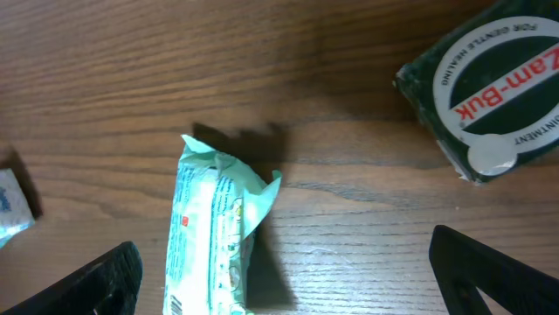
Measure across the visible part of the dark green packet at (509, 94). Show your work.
Real size ≈ 6.2 cm
Edges: (465, 24), (546, 152)
Size in pixels = √((546 - 465)² + (152 - 24)²) = 151 px
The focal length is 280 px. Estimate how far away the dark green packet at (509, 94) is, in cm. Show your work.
Distance from the camera = focal length · real size / size in pixels = 280 · 6.2 / 151 = 11.5 cm
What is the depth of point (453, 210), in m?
0.15
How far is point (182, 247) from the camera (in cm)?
15.6
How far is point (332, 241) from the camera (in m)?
0.17
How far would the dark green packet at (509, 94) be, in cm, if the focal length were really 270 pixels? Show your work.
Distance from the camera = focal length · real size / size in pixels = 270 · 6.2 / 151 = 11.1 cm
